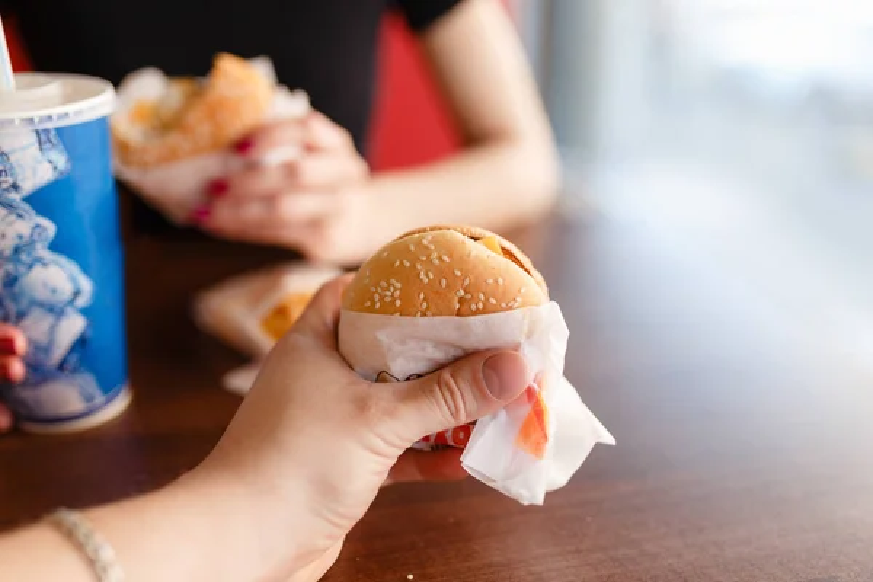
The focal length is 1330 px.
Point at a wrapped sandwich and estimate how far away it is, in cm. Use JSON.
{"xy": [467, 317], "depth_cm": 59.4}
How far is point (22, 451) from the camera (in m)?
0.707
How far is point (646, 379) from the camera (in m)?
0.794
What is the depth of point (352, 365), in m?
0.611
